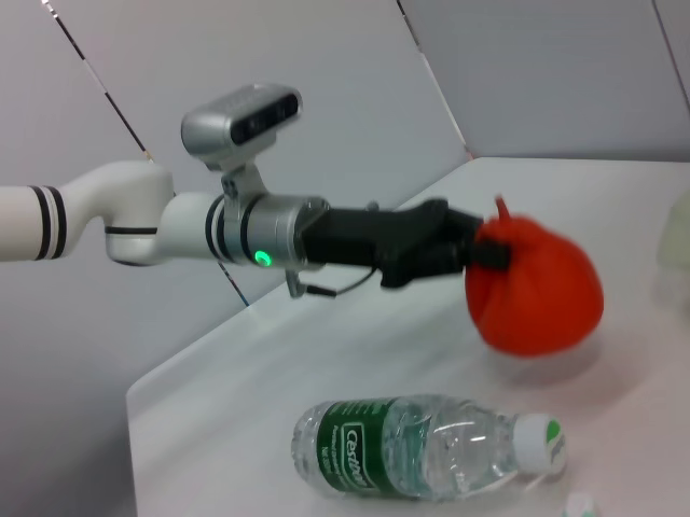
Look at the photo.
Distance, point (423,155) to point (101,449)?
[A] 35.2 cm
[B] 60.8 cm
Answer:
B
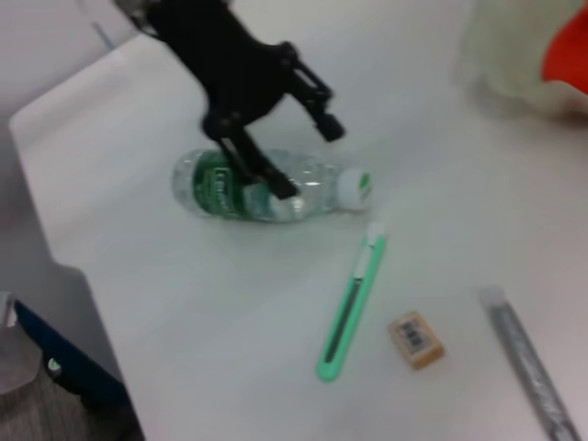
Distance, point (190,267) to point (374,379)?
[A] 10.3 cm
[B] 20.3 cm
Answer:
B
